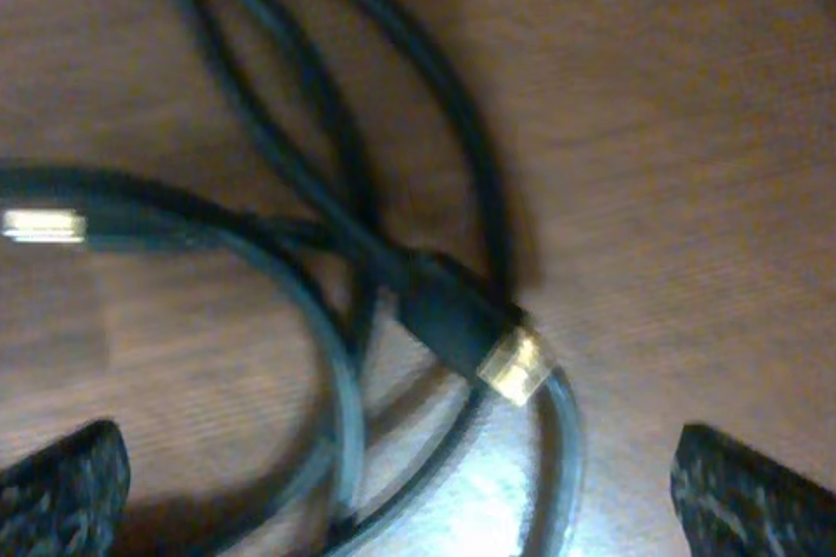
Question: Which way and how far, horizontally and vertically, to line the fingers up with the gold-tipped plug at pixel [521, 347]? [cm] Round it.
Answer: Right by 2 cm, up by 1 cm

Question: In gripper-forward terms, how far away is the gold-tipped plug at pixel [521, 347] from the tips? [cm] Round it.
Answer: 2 cm

